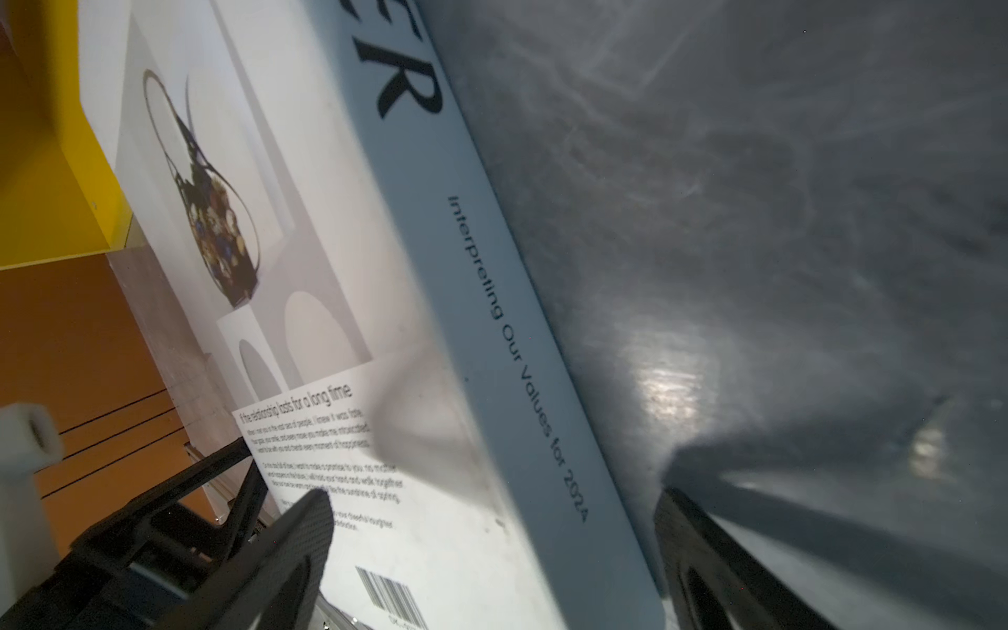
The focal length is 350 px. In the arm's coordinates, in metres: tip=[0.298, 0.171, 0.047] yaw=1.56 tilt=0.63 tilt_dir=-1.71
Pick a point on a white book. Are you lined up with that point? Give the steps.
White book: pixel (299, 169)
Where the gripper would land, going straight down: (488, 507)
Gap right in the picture ≈ -0.047 m
Gap up in the picture ≈ 0.078 m
Picture right, in the arm's axes = (cos(yaw), sin(yaw)) = (cos(1.56), sin(1.56)) = (0.011, 1.000)
Picture up, in the arm's axes = (-sin(yaw), cos(yaw)) = (-1.000, 0.011)
Move = gap right · picture right + gap up · picture up = -0.047 · (0.011, 1.000) + 0.078 · (-1.000, 0.011) = (-0.079, -0.046) m
Goal = tip + move = (0.298, 0.171) + (-0.079, -0.046) = (0.219, 0.125) m
Distance to move = √((-0.079)² + (-0.046)²) = 0.091 m
Lined up (within 0.02 m)? 0.091 ≥ 0.02, so no
